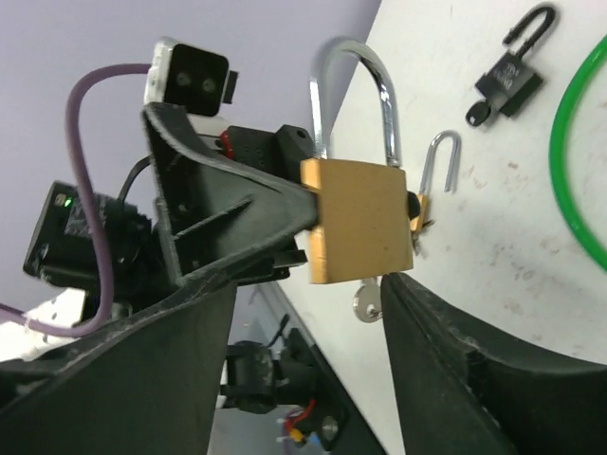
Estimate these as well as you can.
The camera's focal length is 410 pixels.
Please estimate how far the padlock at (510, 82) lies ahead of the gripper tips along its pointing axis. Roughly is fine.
29 centimeters

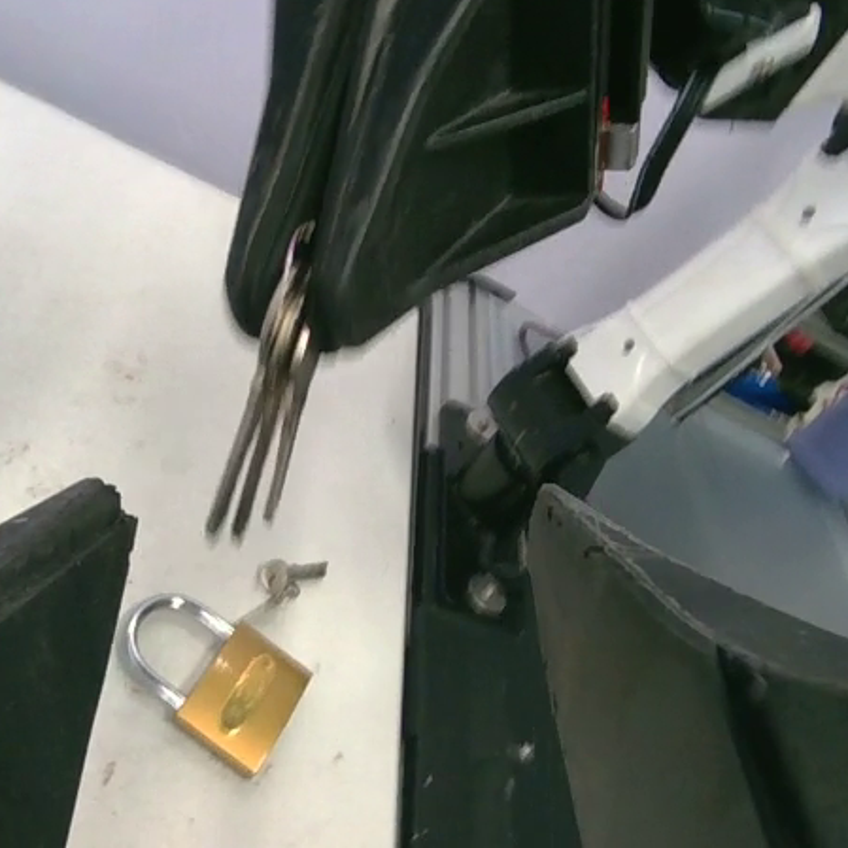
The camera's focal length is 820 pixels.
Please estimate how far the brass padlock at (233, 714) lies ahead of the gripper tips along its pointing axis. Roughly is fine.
6 centimeters

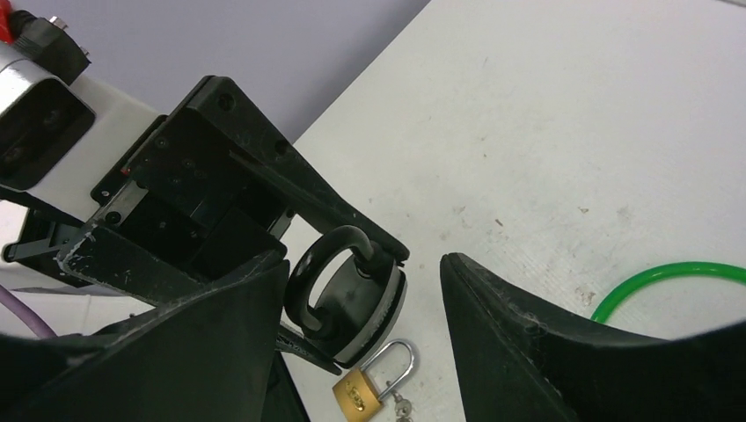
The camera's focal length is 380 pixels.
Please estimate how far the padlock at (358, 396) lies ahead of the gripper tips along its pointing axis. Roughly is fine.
4 centimeters

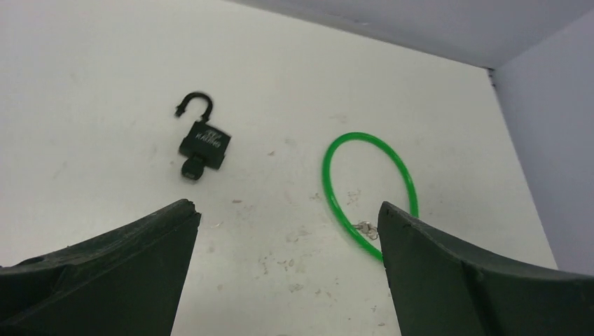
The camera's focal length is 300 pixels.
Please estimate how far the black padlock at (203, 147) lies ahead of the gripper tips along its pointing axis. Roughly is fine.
19 centimeters

